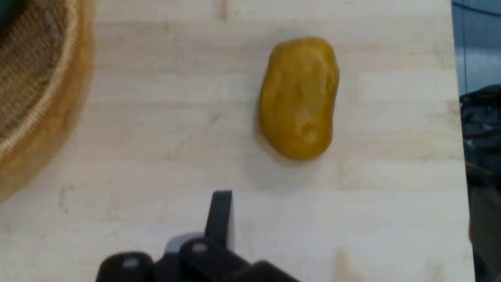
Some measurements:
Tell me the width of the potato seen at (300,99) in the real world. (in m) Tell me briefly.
Just about 0.054 m.
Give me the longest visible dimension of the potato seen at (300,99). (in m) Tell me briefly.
0.092 m end to end.
